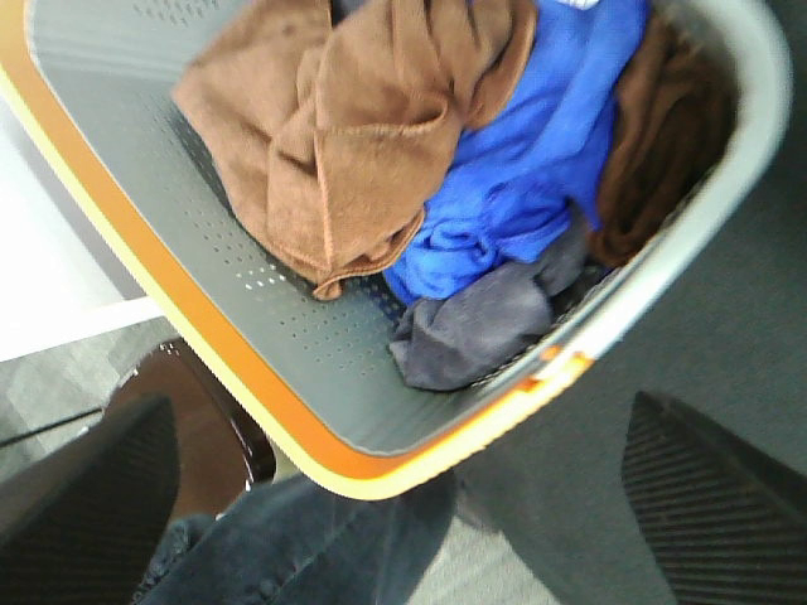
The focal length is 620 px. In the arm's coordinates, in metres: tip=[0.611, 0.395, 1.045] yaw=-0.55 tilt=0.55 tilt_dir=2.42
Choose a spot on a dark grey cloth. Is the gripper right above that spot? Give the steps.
Dark grey cloth: at (479, 328)
Spot straight below the gripper: (627, 239)
Offset right in the picture ≈ -0.064 m
Offset up in the picture ≈ -0.052 m
Picture right, in the arm's axes = (cos(yaw), sin(yaw)) = (cos(-0.55), sin(-0.55)) = (0.853, -0.523)
Picture up, in the arm's axes = (-sin(yaw), cos(yaw)) = (0.523, 0.853)
Move = offset right · picture right + offset up · picture up = -0.064 · (0.853, -0.523) + (-0.052) · (0.523, 0.853) = (-0.082, -0.011) m
Target = tip + move = (0.611, 0.395) + (-0.082, -0.011) = (0.529, 0.384) m
Length of the move = √((-0.082)² + (-0.011)²) = 0.083 m
Lined up (within 0.02 m)? 0.083 ≥ 0.02, so no
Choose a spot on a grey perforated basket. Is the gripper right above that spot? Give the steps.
Grey perforated basket: at (254, 366)
Spot straight below the gripper: (627, 239)
Offset right in the picture ≈ -0.145 m
Offset up in the picture ≈ -0.062 m
Picture right, in the arm's axes = (cos(yaw), sin(yaw)) = (cos(-0.55), sin(-0.55)) = (0.853, -0.523)
Picture up, in the arm's axes = (-sin(yaw), cos(yaw)) = (0.523, 0.853)
Move = offset right · picture right + offset up · picture up = -0.145 · (0.853, -0.523) + (-0.062) · (0.523, 0.853) = (-0.156, 0.023) m
Target = tip + move = (0.611, 0.395) + (-0.156, 0.023) = (0.455, 0.418) m
Length of the move = √((-0.156)² + 0.023²) = 0.158 m
Lined up (within 0.02 m)? 0.158 ≥ 0.02, so no
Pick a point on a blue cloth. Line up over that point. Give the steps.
Blue cloth: at (530, 165)
Spot straight below the gripper: (627, 239)
Offset right in the picture ≈ -0.047 m
Offset up in the picture ≈ 0.033 m
Picture right, in the arm's axes = (cos(yaw), sin(yaw)) = (cos(-0.55), sin(-0.55)) = (0.853, -0.523)
Picture up, in the arm's axes = (-sin(yaw), cos(yaw)) = (0.523, 0.853)
Move = offset right · picture right + offset up · picture up = -0.047 · (0.853, -0.523) + 0.033 · (0.523, 0.853) = (-0.023, 0.053) m
Target = tip + move = (0.611, 0.395) + (-0.023, 0.053) = (0.588, 0.448) m
Length of the move = √((-0.023)² + 0.053²) = 0.058 m
Lined up to begin with (within 0.02 m)? 0.058 ≥ 0.02, so no
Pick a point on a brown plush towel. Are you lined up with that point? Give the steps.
Brown plush towel: at (342, 140)
Spot straight below the gripper: (627, 239)
Offset right in the picture ≈ -0.132 m
Offset up in the picture ≈ 0.042 m
Picture right, in the arm's axes = (cos(yaw), sin(yaw)) = (cos(-0.55), sin(-0.55)) = (0.853, -0.523)
Picture up, in the arm's axes = (-sin(yaw), cos(yaw)) = (0.523, 0.853)
Move = offset right · picture right + offset up · picture up = -0.132 · (0.853, -0.523) + 0.042 · (0.523, 0.853) = (-0.091, 0.105) m
Target = tip + move = (0.611, 0.395) + (-0.091, 0.105) = (0.520, 0.500) m
Length of the move = √((-0.091)² + 0.105²) = 0.139 m
Lined up (within 0.02 m)? 0.139 ≥ 0.02, so no
